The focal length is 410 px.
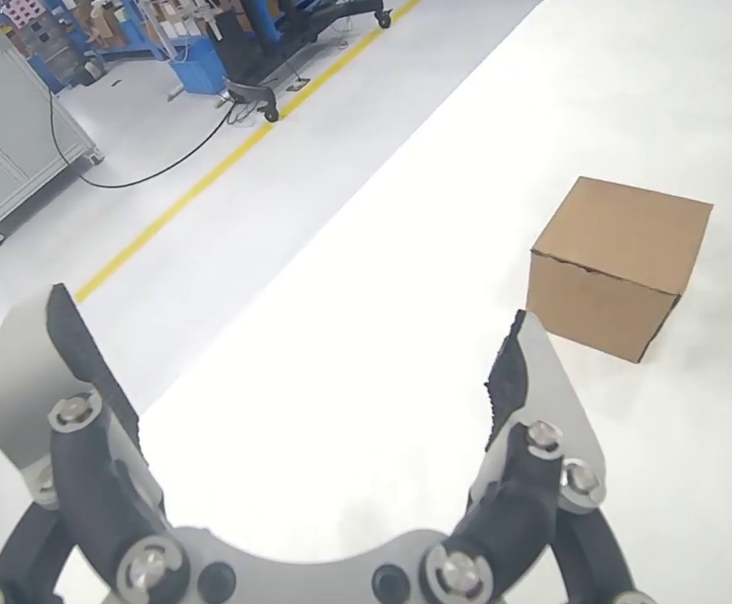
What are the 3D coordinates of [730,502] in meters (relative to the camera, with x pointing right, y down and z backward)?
(0.207, 0.113, -0.243)

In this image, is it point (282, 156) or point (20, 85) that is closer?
point (282, 156)

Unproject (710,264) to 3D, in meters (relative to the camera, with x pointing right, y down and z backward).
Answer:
(0.264, -0.029, -0.336)

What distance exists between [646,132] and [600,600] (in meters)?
0.49

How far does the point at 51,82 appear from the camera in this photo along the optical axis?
4.89m

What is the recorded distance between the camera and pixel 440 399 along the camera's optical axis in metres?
0.31

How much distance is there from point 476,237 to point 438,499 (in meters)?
0.24

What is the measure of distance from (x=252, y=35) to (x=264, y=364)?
269.7 centimetres

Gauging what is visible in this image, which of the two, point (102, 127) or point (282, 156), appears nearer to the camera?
point (282, 156)

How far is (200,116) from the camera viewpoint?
2520 millimetres

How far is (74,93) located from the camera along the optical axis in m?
4.44

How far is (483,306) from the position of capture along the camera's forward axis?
35.4 cm

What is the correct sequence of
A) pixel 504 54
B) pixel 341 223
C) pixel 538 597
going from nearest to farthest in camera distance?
1. pixel 538 597
2. pixel 341 223
3. pixel 504 54

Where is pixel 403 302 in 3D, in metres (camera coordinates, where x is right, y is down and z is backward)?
(0.033, 0.000, -0.374)

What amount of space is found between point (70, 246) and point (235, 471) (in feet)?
7.47

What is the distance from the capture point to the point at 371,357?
0.35 m

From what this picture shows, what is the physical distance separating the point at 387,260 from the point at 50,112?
3.07 meters

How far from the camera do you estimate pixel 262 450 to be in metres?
0.32

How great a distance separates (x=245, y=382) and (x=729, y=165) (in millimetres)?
478

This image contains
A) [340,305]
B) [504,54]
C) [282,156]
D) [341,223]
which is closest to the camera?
[340,305]

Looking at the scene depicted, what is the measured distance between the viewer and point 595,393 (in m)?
0.29

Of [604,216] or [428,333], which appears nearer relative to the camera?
[604,216]

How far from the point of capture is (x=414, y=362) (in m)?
0.34
